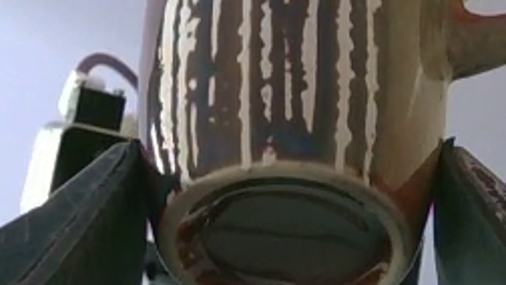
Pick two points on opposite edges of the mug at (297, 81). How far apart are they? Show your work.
Actual size ~ 5.8 cm
Endpoints: (149, 4), (437, 154)
Size in pixels = sqrt((437 - 149)**2 + (154 - 4)**2) = 325 px
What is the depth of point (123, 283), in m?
0.116
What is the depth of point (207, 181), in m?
0.120
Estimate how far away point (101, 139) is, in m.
0.318
